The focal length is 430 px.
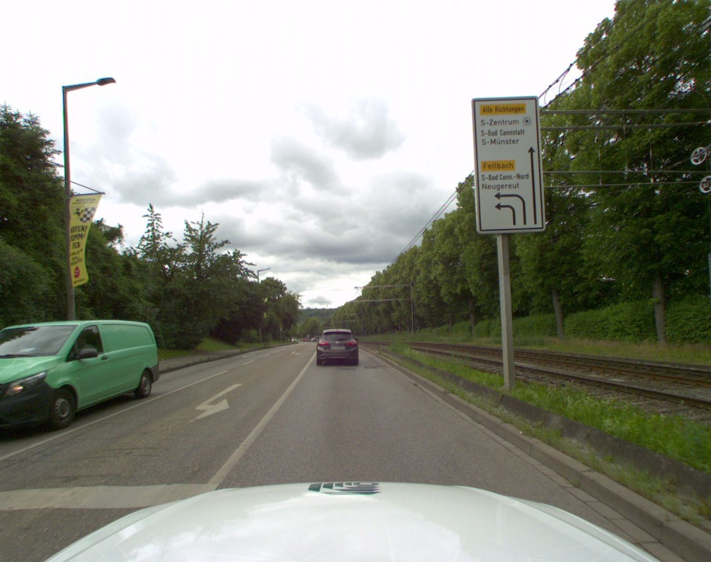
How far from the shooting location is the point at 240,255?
31.4 m

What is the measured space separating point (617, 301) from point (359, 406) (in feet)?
69.4

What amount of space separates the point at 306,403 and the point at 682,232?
16.6 m

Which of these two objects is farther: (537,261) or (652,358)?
(537,261)

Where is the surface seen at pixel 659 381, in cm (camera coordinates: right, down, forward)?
(737, 246, 1064)

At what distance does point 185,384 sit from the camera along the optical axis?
12.2 metres

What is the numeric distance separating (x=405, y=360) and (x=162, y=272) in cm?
2447

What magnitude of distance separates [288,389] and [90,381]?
4222 mm

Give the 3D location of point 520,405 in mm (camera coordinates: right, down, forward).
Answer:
(2510, 1904, 6594)

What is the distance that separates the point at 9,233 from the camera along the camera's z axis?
18.5 meters

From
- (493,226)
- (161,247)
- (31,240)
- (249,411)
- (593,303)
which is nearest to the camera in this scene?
(249,411)

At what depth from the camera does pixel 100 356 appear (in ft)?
26.5

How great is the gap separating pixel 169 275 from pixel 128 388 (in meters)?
27.6

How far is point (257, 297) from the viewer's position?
46538mm

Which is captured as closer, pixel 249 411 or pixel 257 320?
pixel 249 411

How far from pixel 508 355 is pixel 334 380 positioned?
1116 cm

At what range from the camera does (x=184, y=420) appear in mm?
6857

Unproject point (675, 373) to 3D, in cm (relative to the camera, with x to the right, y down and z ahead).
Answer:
(786, 230, 1082)

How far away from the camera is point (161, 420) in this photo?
6960 millimetres

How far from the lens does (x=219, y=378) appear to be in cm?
1328

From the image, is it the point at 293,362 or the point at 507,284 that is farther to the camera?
the point at 507,284

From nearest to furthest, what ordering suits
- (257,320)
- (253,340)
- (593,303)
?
1. (593,303)
2. (257,320)
3. (253,340)

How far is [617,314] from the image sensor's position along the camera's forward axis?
2148 cm
